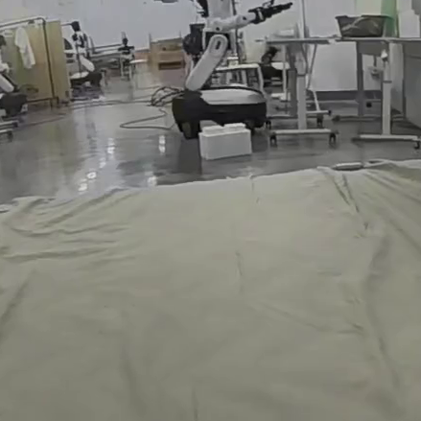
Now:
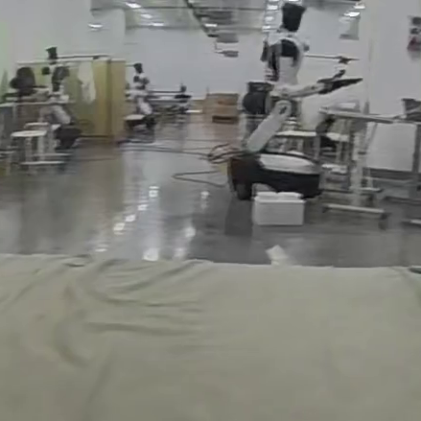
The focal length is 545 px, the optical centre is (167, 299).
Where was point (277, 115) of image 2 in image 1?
[213, 50]
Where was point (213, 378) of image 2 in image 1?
[122, 284]
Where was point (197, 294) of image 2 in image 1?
[116, 217]
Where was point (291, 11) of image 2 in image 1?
out of view
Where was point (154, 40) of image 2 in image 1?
out of view
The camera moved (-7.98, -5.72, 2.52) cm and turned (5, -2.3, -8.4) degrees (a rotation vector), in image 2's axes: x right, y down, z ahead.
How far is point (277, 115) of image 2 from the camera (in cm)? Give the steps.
In image 1: (213, 50)
Lens distortion: too large to triangulate
Depth by eye ≈ 392.0 cm
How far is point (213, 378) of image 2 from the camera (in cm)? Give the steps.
In image 1: (122, 284)
Lens distortion: small
Corrected for the turn = (122, 284) rotated by (-5, 2.3, 8.4) degrees = (143, 327)
Shift in x = 143 − 213 = -70 px
Pixels from centre = 143 − 167 = -24 px
Depth = (focal length × move right − pixels from centre × move ahead) ÷ shift = (545 × (-7.98) − (-24) × 2.52) ÷ (-70) = (-4349.1 − (-60.48)) ÷ (-70) = -4288.62 ÷ (-70) = 61.3 cm
